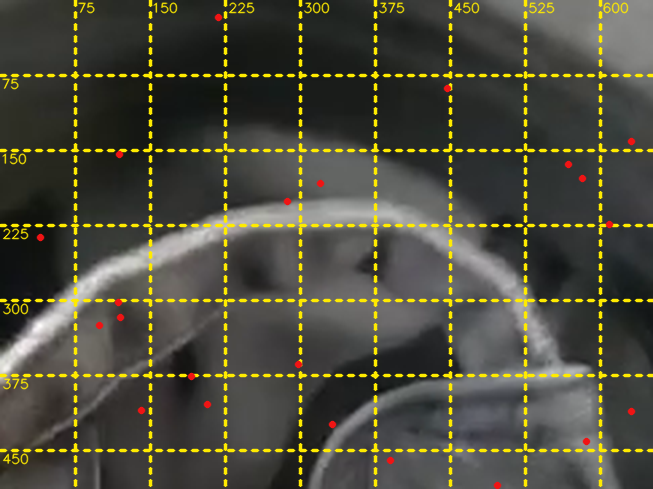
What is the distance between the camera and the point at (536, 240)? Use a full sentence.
The z-distance from the camera to the point at (536, 240) is 138 mm.

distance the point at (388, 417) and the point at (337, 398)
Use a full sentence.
The distance from the point at (388, 417) to the point at (337, 398) is 7 mm.

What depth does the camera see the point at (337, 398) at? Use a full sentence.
The point at (337, 398) appears at a camera distance of 114 mm.

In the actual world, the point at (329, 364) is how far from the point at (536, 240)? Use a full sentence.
The point at (329, 364) and the point at (536, 240) sit about 41 mm from each other.

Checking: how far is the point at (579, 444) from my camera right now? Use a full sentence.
The point at (579, 444) sits 109 mm from the camera.

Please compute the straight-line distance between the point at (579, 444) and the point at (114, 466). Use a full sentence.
The 3D distance between the point at (579, 444) and the point at (114, 466) comes to 57 mm.

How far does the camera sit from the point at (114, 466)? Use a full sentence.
The image puts the point at (114, 466) at a depth of 108 mm.

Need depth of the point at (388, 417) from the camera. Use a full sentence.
From where the picture was taken, the point at (388, 417) is about 113 mm away.

